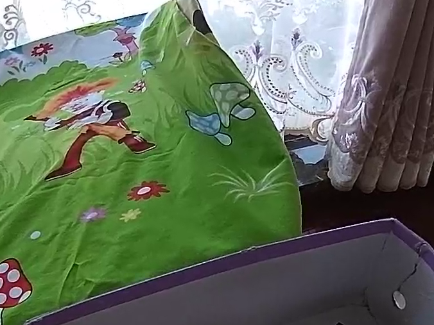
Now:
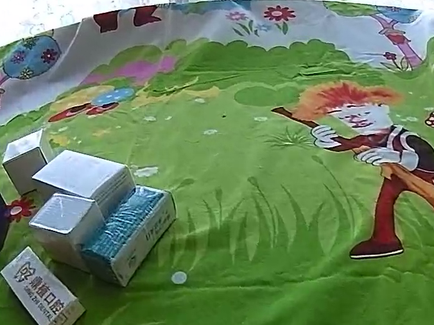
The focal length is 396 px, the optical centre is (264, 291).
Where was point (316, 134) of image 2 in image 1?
[47, 124]
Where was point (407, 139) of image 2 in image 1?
[109, 106]
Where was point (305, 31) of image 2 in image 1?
[58, 57]
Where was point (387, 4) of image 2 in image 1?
[125, 15]
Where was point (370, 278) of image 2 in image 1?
[55, 188]
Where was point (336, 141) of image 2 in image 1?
[57, 123]
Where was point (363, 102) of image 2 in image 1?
[87, 93]
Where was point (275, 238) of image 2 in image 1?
[7, 187]
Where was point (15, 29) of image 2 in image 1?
out of view
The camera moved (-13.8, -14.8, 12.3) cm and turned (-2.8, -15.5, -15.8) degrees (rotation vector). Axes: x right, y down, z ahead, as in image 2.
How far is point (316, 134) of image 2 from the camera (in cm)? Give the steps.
Match in image 1: (47, 124)
Lens distortion: too large to triangulate
Depth by eye ≈ 33.8 cm
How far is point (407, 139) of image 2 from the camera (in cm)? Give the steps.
Match in image 1: (109, 106)
Lens distortion: too large to triangulate
Depth by eye ≈ 33.4 cm
